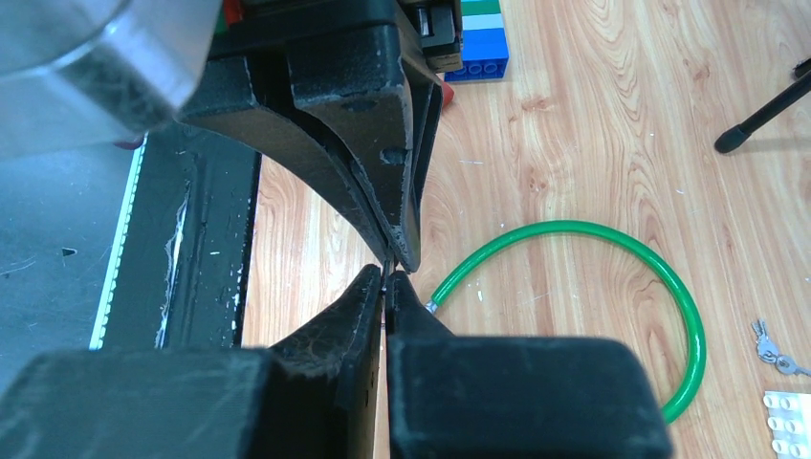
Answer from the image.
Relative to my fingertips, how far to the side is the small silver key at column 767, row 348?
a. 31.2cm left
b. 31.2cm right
b
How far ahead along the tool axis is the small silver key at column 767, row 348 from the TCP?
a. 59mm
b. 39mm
a
